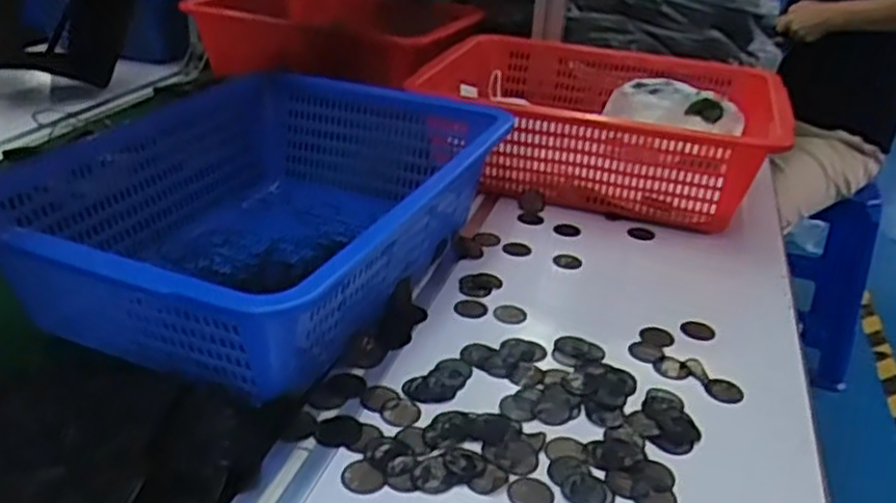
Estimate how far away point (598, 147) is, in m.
0.82
